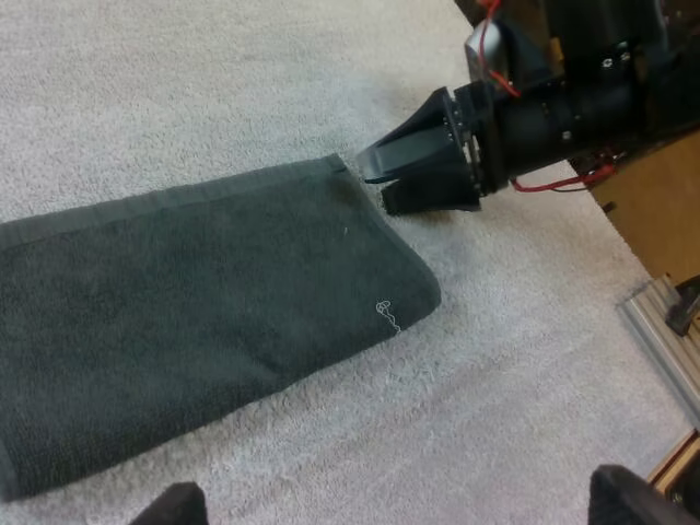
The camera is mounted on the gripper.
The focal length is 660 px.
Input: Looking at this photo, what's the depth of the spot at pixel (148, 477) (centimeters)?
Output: roughly 32.5 cm
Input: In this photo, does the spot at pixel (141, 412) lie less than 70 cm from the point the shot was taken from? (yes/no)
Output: yes
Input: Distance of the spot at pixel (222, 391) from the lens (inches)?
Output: roughly 14.3 in
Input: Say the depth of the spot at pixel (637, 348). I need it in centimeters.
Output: roughly 59.2 cm
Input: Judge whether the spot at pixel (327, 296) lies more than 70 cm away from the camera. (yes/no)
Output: no
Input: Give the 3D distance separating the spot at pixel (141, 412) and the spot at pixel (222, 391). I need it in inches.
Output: roughly 1.8 in
